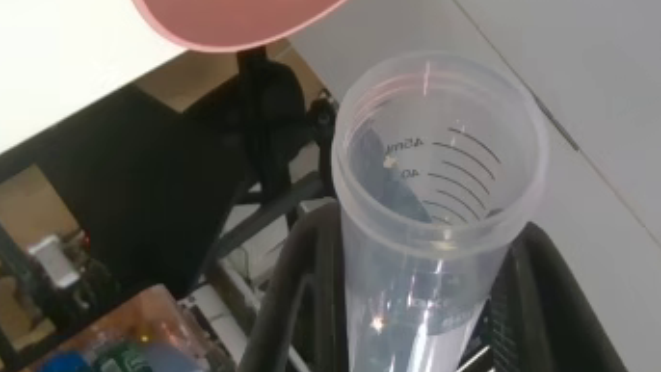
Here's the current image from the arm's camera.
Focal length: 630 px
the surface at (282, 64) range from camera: 45.8 in
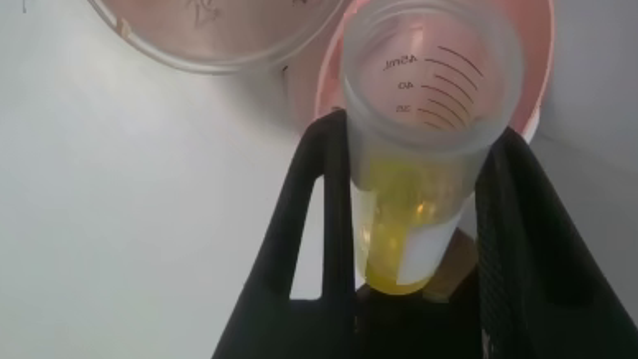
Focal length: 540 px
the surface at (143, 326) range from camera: 12.3 in
